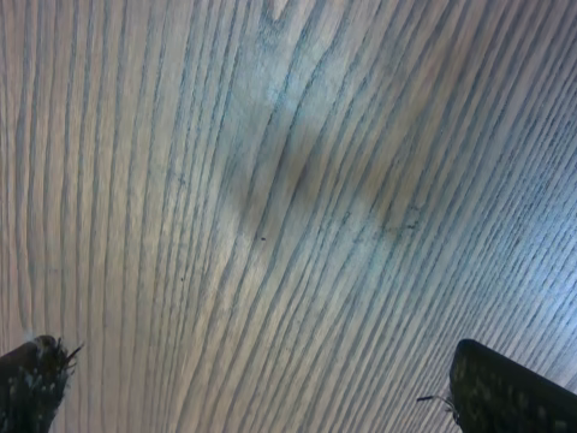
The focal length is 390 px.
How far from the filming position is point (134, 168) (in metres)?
0.185

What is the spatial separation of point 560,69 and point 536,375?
0.110 m

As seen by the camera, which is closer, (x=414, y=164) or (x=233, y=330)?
(x=414, y=164)

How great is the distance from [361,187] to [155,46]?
4.18 inches

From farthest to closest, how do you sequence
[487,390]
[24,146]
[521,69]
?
[24,146], [521,69], [487,390]

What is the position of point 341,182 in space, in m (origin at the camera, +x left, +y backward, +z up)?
(-0.022, -0.165, 0.014)

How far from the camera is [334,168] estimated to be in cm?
16.4

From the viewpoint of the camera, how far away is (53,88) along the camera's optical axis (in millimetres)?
180

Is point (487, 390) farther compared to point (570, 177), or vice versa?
point (570, 177)

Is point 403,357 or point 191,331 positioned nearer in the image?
point 403,357

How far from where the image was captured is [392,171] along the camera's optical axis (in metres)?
0.160

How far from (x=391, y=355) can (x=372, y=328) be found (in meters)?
0.016

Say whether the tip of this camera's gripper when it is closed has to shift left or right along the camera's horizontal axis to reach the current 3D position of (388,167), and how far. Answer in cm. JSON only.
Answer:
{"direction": "right", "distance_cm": 4.6}

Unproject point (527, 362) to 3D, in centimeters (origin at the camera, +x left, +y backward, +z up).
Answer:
(-10.3, -17.4, -6.3)

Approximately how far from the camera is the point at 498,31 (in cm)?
13.7

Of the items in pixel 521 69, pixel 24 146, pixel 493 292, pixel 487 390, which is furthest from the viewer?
pixel 24 146

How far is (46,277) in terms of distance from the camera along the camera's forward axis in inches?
8.67

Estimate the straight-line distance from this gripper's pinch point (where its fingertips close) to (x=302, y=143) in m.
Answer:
0.096

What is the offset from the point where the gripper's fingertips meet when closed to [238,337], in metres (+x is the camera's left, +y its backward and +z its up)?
(0.020, -0.108, -0.029)

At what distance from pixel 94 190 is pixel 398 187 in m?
0.148

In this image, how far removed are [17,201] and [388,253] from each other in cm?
19.9

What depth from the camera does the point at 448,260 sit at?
167 millimetres

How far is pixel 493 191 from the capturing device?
0.507ft

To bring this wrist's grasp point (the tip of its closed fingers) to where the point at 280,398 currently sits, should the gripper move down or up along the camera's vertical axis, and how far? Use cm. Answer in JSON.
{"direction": "down", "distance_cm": 6.4}

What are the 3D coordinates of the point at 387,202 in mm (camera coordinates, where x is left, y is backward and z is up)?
(-41, -164, 6)

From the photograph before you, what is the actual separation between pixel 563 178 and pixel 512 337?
70 mm

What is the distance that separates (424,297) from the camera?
0.174 metres
